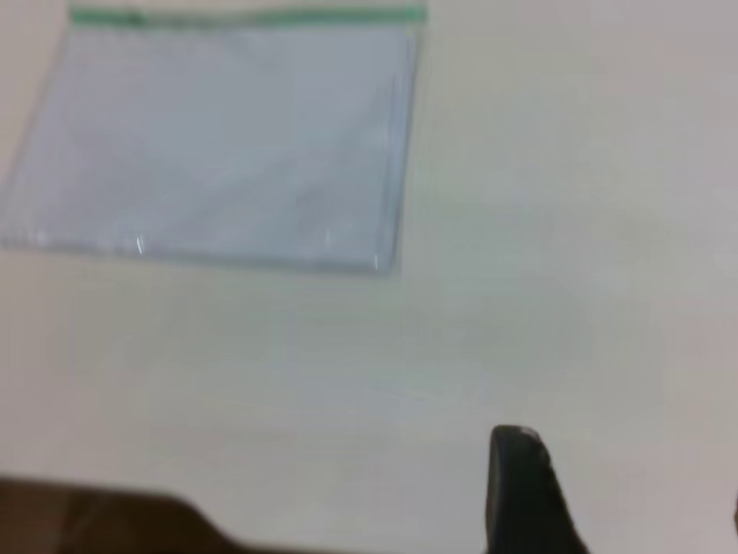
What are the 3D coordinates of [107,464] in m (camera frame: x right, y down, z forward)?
(-0.171, 0.122, 0.475)

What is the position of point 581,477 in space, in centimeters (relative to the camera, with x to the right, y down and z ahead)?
(14.1, 12.5, 45.5)

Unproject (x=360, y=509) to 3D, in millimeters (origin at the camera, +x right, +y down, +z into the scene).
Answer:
(-1, 146, 453)

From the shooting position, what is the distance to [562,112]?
56.9cm

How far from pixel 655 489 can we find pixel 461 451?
12.3 cm

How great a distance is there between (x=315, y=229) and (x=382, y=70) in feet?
0.516

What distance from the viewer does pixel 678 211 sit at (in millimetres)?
529

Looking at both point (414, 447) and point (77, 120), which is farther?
point (77, 120)

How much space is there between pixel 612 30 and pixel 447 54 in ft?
0.462

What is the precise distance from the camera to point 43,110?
600 mm

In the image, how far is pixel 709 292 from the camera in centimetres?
50.1

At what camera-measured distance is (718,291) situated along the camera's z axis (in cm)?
50.1

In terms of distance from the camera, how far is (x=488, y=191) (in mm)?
545

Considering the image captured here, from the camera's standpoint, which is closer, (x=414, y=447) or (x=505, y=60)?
(x=414, y=447)

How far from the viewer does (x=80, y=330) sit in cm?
51.9

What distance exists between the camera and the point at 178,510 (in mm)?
459

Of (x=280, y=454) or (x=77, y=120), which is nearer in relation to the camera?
(x=280, y=454)

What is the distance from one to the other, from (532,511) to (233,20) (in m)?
0.605

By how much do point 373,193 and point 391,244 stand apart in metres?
0.046

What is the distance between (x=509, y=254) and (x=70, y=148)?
1.198ft

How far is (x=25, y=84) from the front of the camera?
24.19 inches
